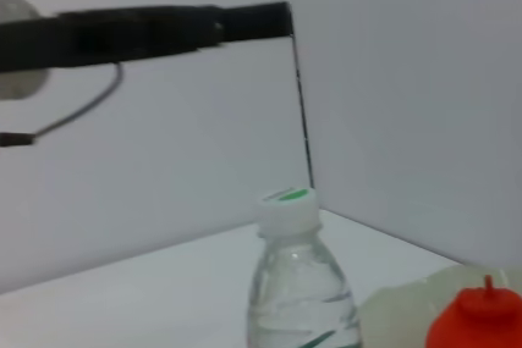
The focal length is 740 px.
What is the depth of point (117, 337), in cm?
65.4
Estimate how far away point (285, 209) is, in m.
0.36
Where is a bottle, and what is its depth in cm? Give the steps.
Location: (306, 337)
Opposite edges: (247, 321), (354, 309)
Apparent size = sqrt((354 - 247)^2 + (321 - 309)^2) = 108 px
Real size: about 5.4 cm
Distance = focal length * real size / apparent size = 740 * 5.4 / 108 = 37.0 cm
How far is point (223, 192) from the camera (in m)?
0.91
